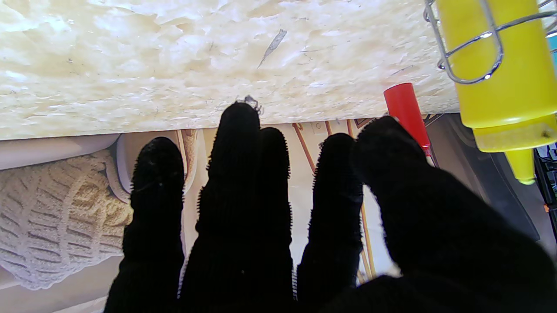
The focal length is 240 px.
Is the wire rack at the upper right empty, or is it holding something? Holding something
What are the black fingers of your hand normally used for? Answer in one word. Gripping
Determine the distance from the yellow bottle at x=504, y=67 to the point at x=146, y=131. Give it in m. Close to 0.444 m.
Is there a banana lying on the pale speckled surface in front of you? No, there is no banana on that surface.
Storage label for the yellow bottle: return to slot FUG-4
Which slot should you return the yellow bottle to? Slot FUG-4
Range to the point at x=386, y=197 (m)? 0.068 m.
Can you tell how far the point at x=40, y=205 is from the camera (m)? 0.311 m.
How far off is the yellow bottle at x=504, y=67 from whoever took this picture (m)? I'd estimate 0.128 m.
